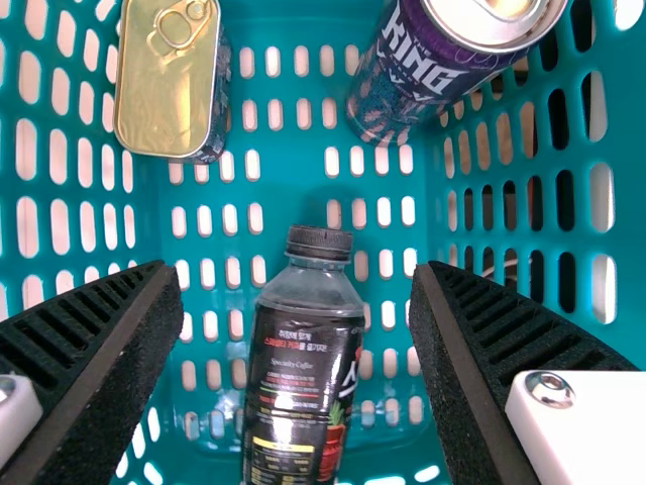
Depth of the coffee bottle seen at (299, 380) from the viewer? Roughly 21.3 centimetres.
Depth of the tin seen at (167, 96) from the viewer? Roughly 22.3 centimetres.
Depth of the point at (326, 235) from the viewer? Roughly 22.6 centimetres.
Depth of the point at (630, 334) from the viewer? Roughly 13.4 centimetres.
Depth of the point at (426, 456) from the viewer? Roughly 27.0 centimetres.
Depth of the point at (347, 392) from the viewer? Roughly 22.2 centimetres.
